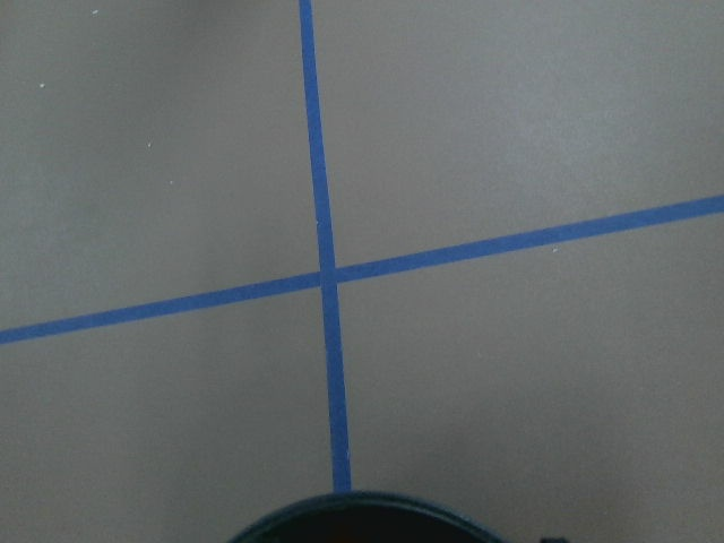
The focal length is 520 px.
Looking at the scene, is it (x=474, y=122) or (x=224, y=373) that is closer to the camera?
(x=224, y=373)

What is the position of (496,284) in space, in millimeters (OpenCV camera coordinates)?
(76, 8, 297)

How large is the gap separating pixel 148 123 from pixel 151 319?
0.16 metres

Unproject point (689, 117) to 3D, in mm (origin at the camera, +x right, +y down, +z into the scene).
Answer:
(194, -90, 308)

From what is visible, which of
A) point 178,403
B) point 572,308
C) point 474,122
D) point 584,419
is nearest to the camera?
point 584,419

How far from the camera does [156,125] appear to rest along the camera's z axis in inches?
15.79

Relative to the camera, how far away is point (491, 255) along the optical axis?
30.5cm

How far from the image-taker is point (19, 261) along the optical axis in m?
0.38

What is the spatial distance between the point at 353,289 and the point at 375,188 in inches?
2.74

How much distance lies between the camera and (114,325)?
1.127 ft

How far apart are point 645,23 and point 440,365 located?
26.1 centimetres

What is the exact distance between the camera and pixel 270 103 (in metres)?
0.38

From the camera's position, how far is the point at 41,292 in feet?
1.20

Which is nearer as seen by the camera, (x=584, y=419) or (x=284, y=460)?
(x=584, y=419)

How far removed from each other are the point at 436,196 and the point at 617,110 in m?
0.12

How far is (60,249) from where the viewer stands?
14.85 inches

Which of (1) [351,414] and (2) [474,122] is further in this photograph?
(2) [474,122]

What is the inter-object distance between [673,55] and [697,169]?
8.2 centimetres

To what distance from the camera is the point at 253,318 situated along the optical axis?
1.060 feet

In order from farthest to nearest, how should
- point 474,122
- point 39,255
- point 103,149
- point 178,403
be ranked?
point 103,149, point 39,255, point 474,122, point 178,403

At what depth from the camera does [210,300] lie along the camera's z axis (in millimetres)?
335

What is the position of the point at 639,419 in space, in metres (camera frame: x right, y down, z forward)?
(0.137, 0.074, 0.257)
